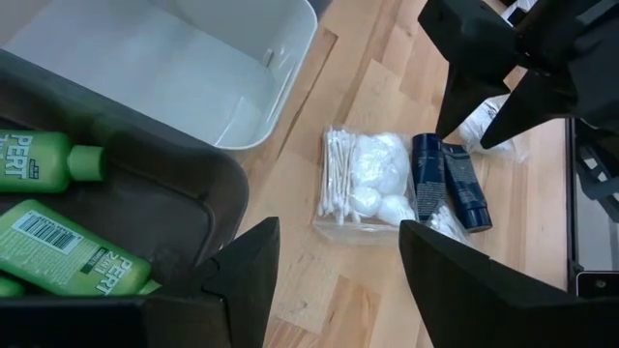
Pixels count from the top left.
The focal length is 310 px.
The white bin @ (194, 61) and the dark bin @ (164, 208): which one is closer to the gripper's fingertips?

The dark bin

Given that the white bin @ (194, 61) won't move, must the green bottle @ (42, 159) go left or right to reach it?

Right

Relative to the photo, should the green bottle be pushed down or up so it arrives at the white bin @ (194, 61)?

Up

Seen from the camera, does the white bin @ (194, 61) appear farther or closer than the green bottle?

Farther

